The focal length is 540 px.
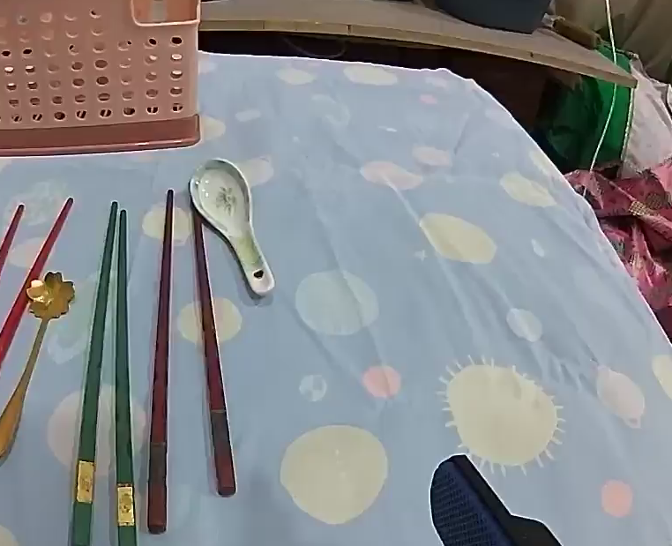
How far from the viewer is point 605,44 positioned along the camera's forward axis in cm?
91.3

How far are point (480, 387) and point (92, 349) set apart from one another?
20.1 centimetres

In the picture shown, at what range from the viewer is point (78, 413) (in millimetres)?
227

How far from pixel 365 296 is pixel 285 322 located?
51 millimetres

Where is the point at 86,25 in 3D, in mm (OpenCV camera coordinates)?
(-173, -188, 345)

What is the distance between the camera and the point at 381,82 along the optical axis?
0.605m

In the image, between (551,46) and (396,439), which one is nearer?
(396,439)

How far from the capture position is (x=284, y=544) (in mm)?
198

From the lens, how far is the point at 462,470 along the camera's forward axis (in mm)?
105

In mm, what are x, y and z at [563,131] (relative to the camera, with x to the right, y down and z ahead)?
(456, -275, 985)

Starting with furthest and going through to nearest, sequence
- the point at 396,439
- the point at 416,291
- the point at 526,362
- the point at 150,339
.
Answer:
the point at 416,291
the point at 526,362
the point at 150,339
the point at 396,439

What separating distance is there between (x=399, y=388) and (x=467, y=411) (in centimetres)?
3.7

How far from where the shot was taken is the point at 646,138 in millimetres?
898

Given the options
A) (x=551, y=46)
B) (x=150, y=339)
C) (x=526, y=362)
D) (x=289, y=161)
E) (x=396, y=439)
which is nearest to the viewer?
(x=396, y=439)

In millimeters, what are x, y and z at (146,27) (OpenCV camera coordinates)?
(-131, -186, 361)

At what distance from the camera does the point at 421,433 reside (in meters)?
0.249

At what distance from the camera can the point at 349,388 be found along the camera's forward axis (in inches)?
10.36

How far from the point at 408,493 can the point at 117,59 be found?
35.5 centimetres

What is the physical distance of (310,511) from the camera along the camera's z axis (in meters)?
0.211

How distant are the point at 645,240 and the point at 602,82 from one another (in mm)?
299

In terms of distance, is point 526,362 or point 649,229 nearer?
point 526,362

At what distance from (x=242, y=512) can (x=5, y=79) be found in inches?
14.44

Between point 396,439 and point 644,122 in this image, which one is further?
point 644,122
